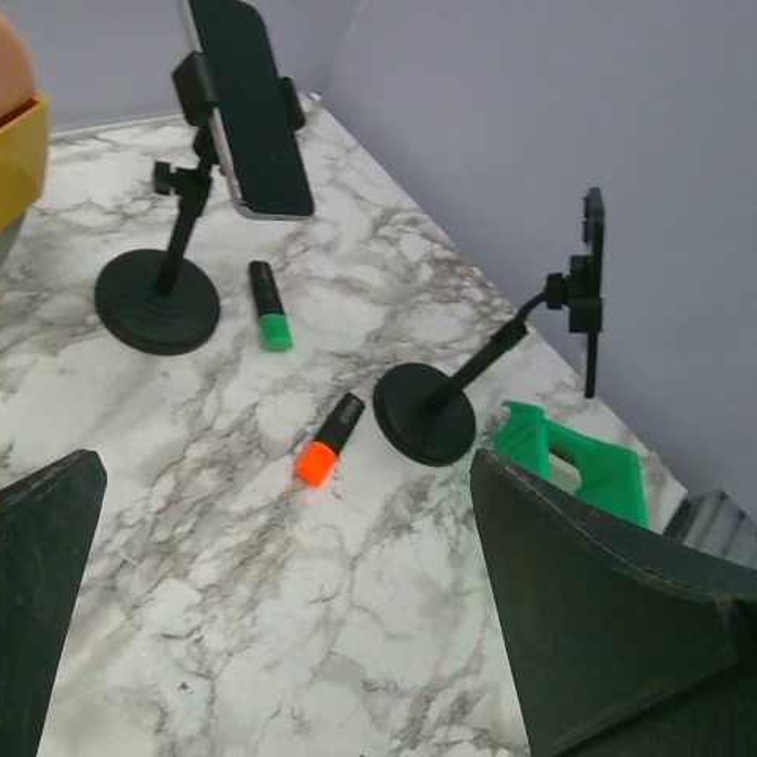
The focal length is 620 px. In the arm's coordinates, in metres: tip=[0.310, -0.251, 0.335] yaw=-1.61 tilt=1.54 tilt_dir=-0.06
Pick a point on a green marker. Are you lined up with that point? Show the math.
Green marker: pixel (275, 331)
Where the gripper would land if lowered straight down: (102, 705)
Offset right in the image ≈ 0.091 m
Offset up in the image ≈ 0.321 m
Image right, in the arm's axes = (cos(yaw), sin(yaw)) = (cos(-1.61), sin(-1.61)) = (-0.039, -0.999)
Image up, in the arm's axes = (-sin(yaw), cos(yaw)) = (0.999, -0.039)
Move = offset right × image right + offset up × image up = 0.091 × (-0.039, -0.999) + 0.321 × (0.999, -0.039) = (0.317, -0.103) m
Goal = tip + move = (0.310, -0.251) + (0.317, -0.103) = (0.627, -0.354) m
Distance to move = √(0.317² + (-0.103)²) = 0.333 m
Lined up (within 0.02 m)? 0.333 ≥ 0.02, so no
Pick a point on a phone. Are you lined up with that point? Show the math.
Phone: pixel (251, 126)
Where the gripper would land if lowered straight down: (102, 705)
Offset right in the image ≈ 0.000 m
Offset up in the image ≈ 0.280 m
Image right, in the arm's axes = (cos(yaw), sin(yaw)) = (cos(-1.61), sin(-1.61)) = (-0.039, -0.999)
Image up, in the arm's axes = (-sin(yaw), cos(yaw)) = (0.999, -0.039)
Move = offset right × image right + offset up × image up = 0.000 × (-0.039, -0.999) + 0.280 × (0.999, -0.039) = (0.280, -0.011) m
Goal = tip + move = (0.310, -0.251) + (0.280, -0.011) = (0.590, -0.262) m
Distance to move = √(0.280² + (-0.011)²) = 0.280 m
Lined up (within 0.02 m)? 0.280 ≥ 0.02, so no
